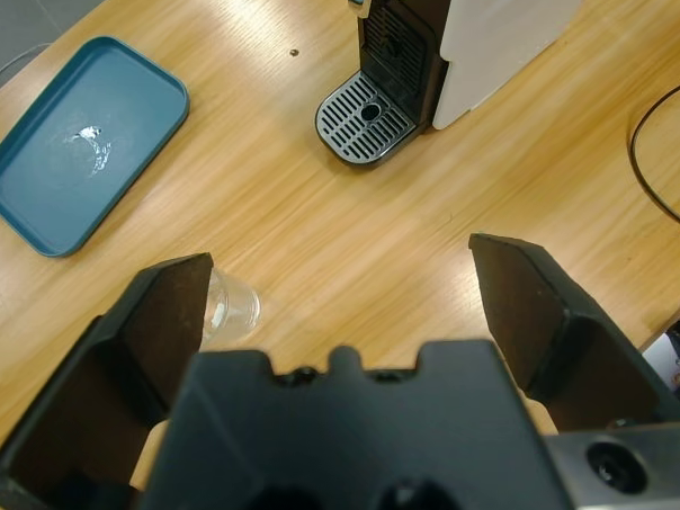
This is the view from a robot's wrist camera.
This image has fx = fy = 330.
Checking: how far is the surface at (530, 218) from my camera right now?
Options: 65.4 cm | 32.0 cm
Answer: 32.0 cm
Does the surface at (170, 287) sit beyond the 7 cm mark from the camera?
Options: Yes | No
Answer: Yes
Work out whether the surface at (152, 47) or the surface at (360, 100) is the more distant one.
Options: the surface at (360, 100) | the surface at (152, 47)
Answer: the surface at (152, 47)
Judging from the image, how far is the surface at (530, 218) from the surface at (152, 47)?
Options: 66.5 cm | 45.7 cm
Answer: 45.7 cm
